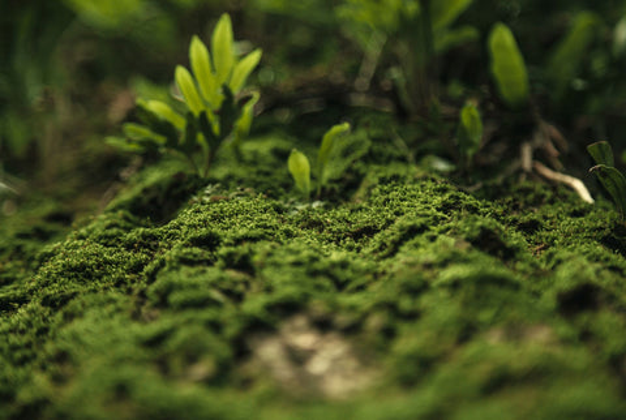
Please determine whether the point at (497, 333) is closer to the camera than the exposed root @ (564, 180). yep
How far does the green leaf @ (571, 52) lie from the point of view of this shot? The camera sees the green leaf @ (571, 52) at a depth of 0.223 m.
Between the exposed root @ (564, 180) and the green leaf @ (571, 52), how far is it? The straight-line distance between the green leaf @ (571, 52) and the exposed root @ (564, 180) is 0.072 m.
